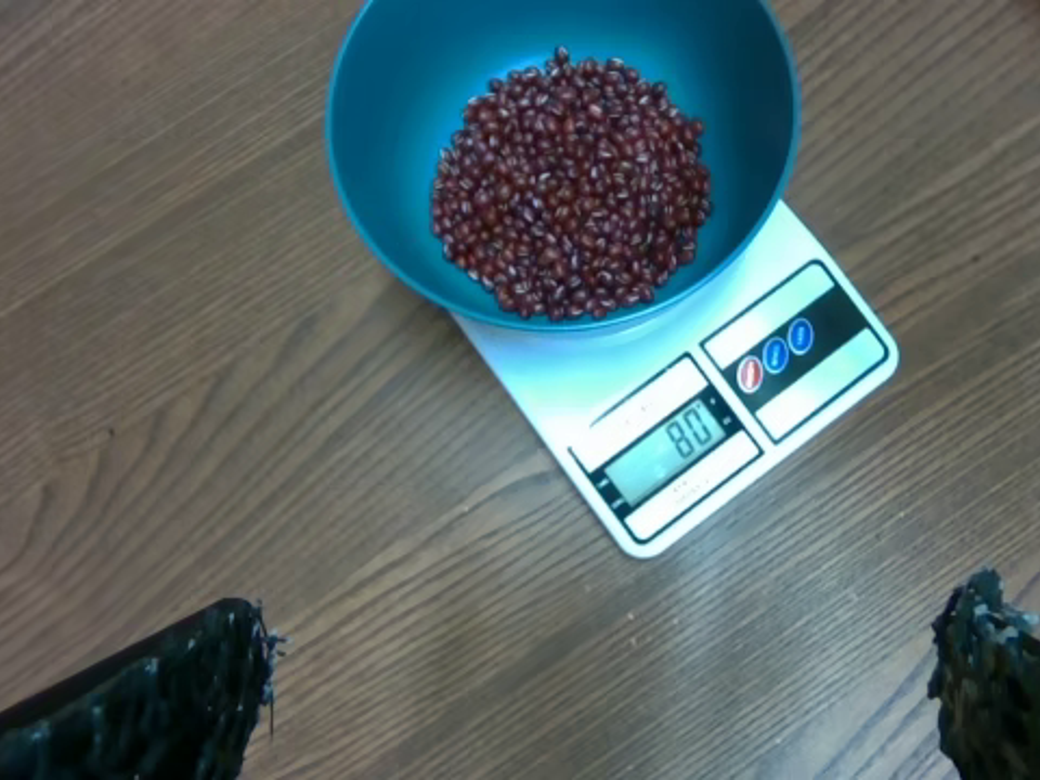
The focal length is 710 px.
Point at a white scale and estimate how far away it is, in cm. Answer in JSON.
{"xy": [672, 401], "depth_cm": 30.7}
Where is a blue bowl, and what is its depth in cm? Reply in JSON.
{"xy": [425, 50], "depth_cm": 28.4}
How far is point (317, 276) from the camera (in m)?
0.35
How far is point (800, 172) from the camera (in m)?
0.35
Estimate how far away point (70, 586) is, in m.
0.32
